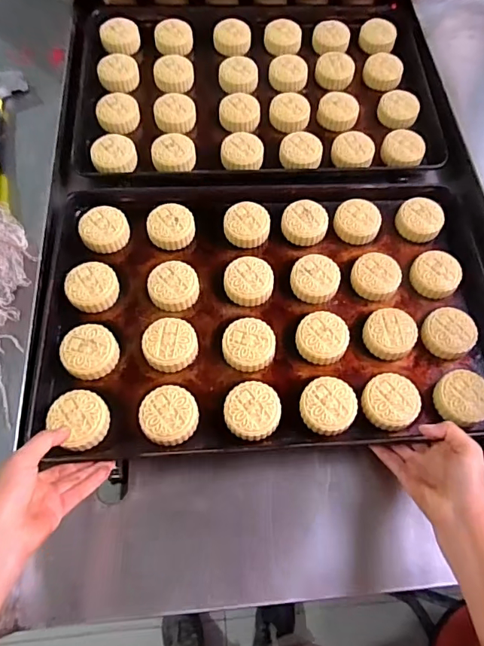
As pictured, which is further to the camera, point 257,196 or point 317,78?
point 317,78

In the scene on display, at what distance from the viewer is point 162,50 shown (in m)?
0.857

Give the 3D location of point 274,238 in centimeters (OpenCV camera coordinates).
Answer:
(5.0, -12.8, 70.3)

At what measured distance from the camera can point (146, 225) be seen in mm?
686

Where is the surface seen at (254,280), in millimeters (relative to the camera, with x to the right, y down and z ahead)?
(17, -58, 634)

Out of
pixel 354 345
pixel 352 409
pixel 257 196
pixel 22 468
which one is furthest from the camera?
pixel 257 196

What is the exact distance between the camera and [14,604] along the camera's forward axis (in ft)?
1.630

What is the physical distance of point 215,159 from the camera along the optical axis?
0.773m

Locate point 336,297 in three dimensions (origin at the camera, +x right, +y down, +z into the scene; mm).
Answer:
(134, -36, 655)

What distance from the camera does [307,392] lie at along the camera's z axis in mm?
564

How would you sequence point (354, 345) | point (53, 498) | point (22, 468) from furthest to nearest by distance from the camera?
point (354, 345), point (53, 498), point (22, 468)

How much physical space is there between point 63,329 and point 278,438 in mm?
314

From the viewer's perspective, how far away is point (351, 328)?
0.624 metres

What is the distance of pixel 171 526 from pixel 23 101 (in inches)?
27.83

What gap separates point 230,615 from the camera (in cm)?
121.9

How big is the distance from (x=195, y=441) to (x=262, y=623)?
86.3 cm

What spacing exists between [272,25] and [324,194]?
1.307 ft

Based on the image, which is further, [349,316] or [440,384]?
[349,316]

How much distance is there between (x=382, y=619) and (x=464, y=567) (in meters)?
0.898

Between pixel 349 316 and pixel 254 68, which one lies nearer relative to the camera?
pixel 349 316

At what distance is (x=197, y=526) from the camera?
538 mm

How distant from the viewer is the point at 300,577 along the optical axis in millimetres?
513

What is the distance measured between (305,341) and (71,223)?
0.377 meters
